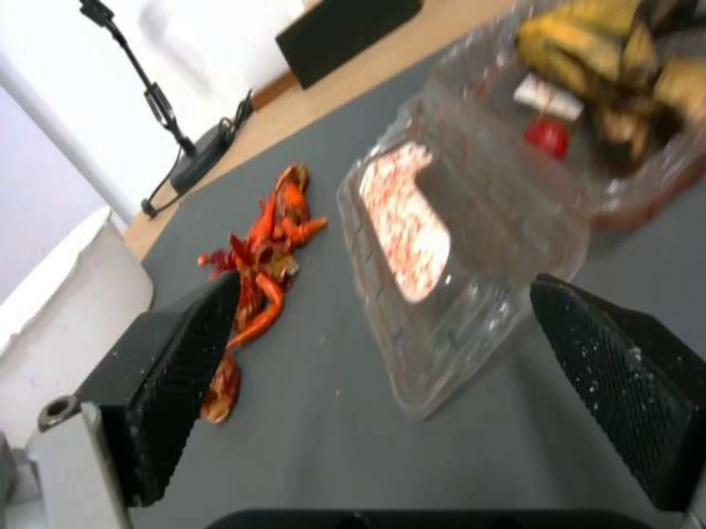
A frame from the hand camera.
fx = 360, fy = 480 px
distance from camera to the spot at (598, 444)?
12.6 centimeters
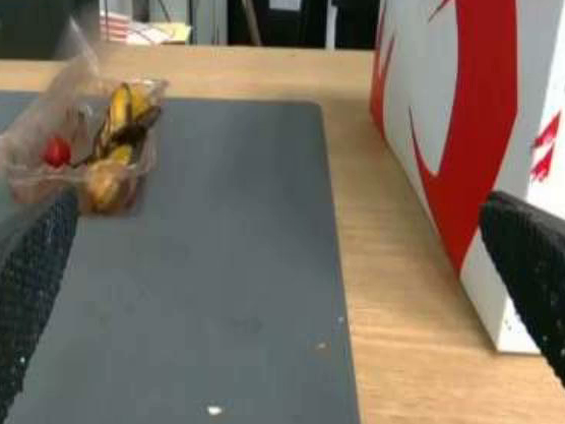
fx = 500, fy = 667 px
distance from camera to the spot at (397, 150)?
38.5 centimeters
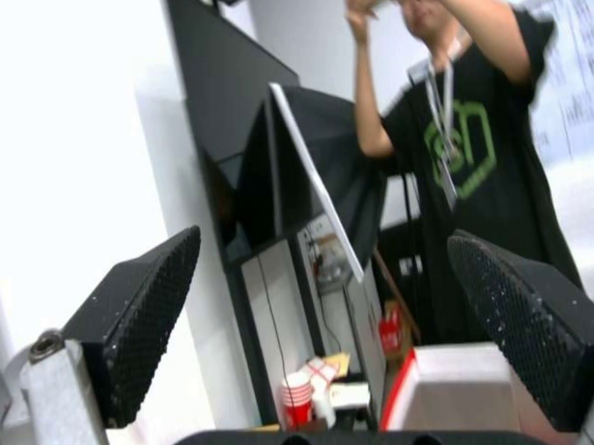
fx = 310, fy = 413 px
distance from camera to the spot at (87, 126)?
76.2 centimeters
